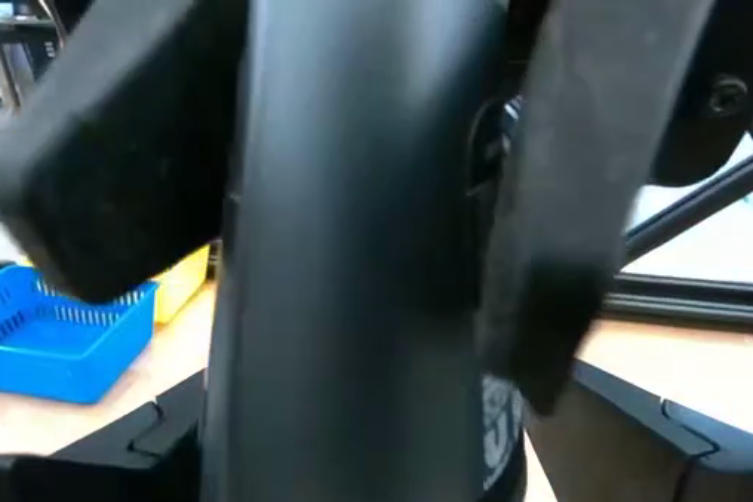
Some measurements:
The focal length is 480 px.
Is the blue bin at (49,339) to the gripper's left or to its right? Reply in plain English.
To grasp the blue bin, the jaws have to slide left.
Suppose you drive the end effector forward by 700 mm. Would you still come up short of the blue bin? Return a boolean.
False
